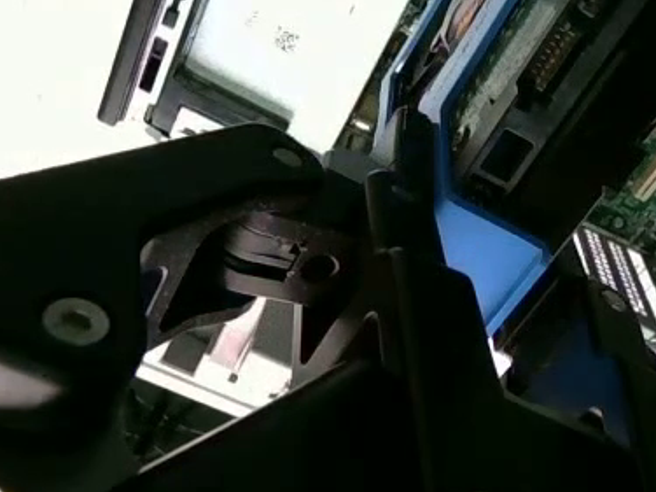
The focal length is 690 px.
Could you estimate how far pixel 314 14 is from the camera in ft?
0.974

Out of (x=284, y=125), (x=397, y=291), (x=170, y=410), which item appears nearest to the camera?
(x=397, y=291)

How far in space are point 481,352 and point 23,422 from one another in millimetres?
51

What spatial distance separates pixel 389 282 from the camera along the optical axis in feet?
0.306

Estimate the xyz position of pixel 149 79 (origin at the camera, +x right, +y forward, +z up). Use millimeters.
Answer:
(-78, 315, 73)

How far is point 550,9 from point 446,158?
0.035 m

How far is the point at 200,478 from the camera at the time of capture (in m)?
0.066

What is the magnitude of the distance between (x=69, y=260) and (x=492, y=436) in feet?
0.163

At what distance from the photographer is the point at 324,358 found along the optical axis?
0.105 meters

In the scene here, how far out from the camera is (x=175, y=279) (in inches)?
3.86

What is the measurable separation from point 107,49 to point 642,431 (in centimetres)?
27.8

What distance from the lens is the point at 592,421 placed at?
0.101 metres

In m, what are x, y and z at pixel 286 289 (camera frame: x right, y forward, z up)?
(-0.006, 0.112, -0.007)

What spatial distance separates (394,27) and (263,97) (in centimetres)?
6.8

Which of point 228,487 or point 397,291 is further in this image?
point 397,291

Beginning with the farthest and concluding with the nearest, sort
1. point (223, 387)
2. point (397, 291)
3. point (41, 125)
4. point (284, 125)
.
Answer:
point (223, 387) > point (41, 125) > point (284, 125) > point (397, 291)

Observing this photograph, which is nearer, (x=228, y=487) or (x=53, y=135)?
(x=228, y=487)

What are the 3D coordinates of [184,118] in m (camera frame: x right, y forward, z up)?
(-0.063, 0.318, 0.057)

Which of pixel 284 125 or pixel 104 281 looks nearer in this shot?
pixel 104 281

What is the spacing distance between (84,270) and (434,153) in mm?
82

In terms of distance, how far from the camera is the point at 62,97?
519 millimetres

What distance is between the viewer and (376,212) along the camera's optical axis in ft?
0.361

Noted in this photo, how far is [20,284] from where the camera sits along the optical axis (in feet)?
0.239
